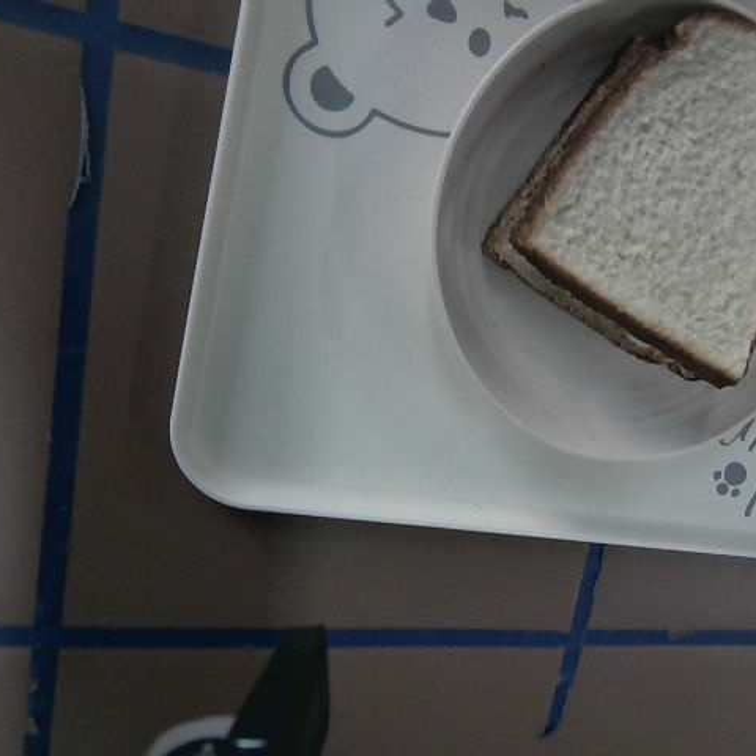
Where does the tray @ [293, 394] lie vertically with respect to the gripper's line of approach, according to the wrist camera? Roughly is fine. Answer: up: 35 millimeters
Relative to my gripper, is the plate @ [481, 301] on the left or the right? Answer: left
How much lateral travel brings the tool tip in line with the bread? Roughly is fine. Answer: right: 64 millimeters
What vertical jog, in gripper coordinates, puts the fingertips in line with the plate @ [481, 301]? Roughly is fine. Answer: up: 74 millimeters
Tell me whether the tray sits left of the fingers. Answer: yes
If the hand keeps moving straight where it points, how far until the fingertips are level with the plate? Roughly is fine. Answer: 160 millimeters
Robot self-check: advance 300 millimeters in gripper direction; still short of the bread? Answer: no
